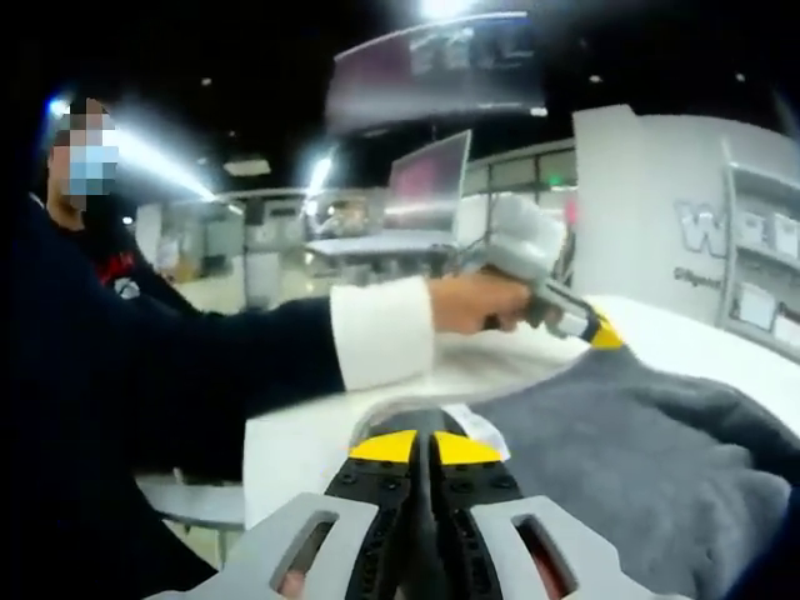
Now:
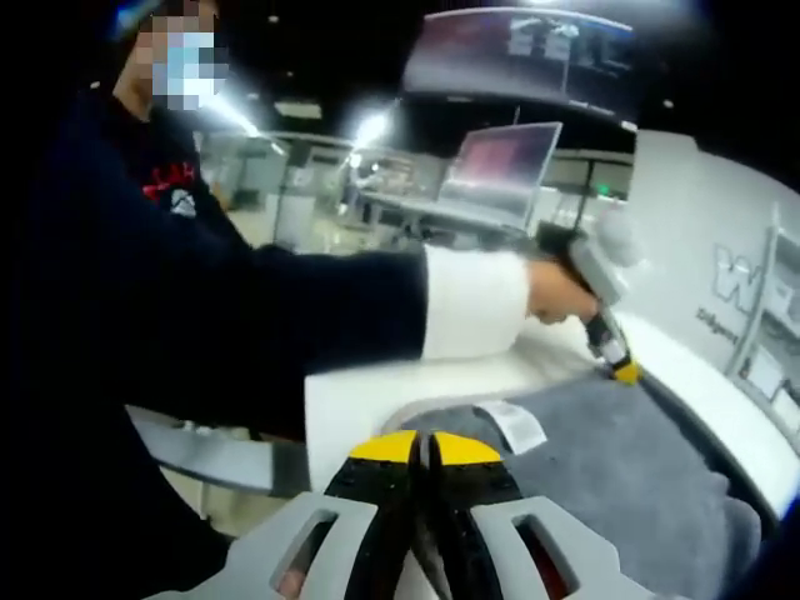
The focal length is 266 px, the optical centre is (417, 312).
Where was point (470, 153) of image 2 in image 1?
[398, 181]
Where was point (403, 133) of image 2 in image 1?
[348, 171]
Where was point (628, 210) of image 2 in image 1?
[579, 194]
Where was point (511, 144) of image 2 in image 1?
[430, 163]
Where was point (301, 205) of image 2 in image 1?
[267, 262]
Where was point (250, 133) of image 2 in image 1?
[206, 197]
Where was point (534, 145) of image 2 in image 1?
[450, 159]
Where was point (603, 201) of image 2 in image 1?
[556, 192]
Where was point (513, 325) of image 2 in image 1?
[423, 343]
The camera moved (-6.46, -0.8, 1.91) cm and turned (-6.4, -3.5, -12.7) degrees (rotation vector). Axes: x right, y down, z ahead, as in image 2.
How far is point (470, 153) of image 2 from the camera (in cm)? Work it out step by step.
In image 1: (398, 181)
Lens distortion: too large to triangulate
Estimated depth ~ 61.2 cm
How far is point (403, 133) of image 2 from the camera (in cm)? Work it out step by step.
In image 1: (348, 171)
Lens distortion: too large to triangulate
Estimated depth ~ 375.5 cm
